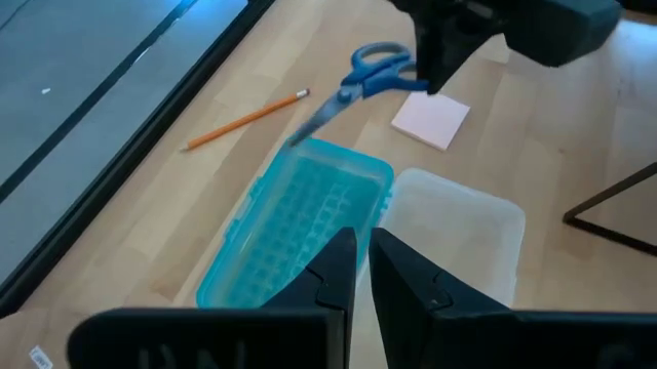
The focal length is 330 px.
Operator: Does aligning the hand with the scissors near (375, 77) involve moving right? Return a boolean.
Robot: true
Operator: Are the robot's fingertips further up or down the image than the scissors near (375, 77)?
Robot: down
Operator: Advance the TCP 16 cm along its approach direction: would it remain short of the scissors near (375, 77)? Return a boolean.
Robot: true
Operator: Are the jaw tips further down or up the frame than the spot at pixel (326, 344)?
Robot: up
